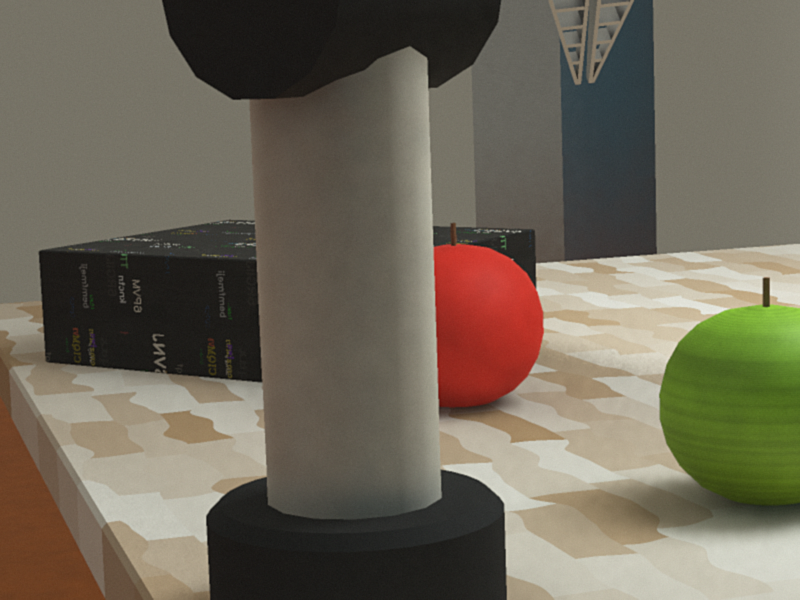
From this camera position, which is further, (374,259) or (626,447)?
(626,447)

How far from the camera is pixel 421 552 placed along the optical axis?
477 mm

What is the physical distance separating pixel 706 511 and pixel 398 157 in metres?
0.20

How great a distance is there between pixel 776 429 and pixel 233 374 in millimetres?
367

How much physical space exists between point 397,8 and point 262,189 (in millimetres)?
63

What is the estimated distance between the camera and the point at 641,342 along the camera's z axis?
0.96m

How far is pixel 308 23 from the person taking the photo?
455 millimetres

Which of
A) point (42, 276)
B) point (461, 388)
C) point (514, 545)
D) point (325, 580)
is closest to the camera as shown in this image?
point (325, 580)

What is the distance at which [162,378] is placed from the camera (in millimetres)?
904

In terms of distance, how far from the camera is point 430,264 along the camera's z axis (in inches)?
19.59

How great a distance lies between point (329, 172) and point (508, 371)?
319mm

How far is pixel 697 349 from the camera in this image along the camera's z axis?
60.8cm

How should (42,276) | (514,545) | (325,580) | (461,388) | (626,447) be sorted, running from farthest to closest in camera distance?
1. (42,276)
2. (461,388)
3. (626,447)
4. (514,545)
5. (325,580)

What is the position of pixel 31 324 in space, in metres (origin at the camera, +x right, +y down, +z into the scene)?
(-0.227, 0.015, 1.102)

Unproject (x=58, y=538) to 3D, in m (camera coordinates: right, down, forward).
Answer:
(-0.576, 0.402, 3.017)

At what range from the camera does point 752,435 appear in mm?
590

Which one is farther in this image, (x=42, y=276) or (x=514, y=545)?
(x=42, y=276)

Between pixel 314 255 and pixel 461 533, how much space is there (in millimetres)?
85

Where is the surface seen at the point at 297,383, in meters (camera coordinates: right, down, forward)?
(-0.028, 0.023, 0.489)

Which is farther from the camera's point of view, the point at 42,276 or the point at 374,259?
the point at 42,276

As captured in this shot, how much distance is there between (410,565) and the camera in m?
0.48

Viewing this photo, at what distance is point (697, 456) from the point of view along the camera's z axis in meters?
0.61

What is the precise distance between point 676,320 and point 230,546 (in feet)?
1.91
